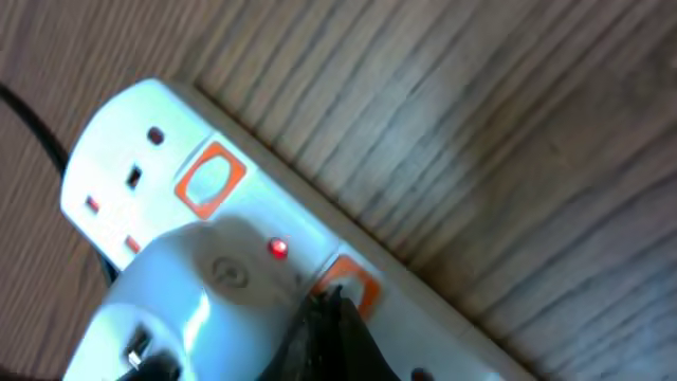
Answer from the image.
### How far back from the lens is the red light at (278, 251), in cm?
The depth is 10.3 centimetres.

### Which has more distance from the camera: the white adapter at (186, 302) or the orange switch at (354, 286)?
It would be the orange switch.

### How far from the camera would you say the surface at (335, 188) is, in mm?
120 millimetres, roughly.

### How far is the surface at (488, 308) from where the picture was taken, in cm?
Depth: 11.0 centimetres.

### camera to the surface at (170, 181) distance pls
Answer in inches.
4.3 inches.

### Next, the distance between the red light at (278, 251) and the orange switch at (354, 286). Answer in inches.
Somewhere around 1.0 inches.

